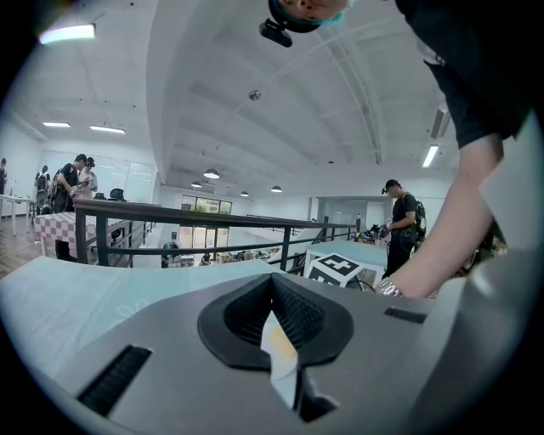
depth from camera for point (218, 139)
A: 168 cm
B: 365 cm
B
depth from camera for point (222, 200)
A: 2623 cm
B: 576 cm
C: 5598 cm
D: 1230 cm
B
depth from camera for point (234, 132)
A: 221 cm
B: 338 cm
B
depth from camera for point (224, 201)
A: 382 cm
B: 581 cm
B
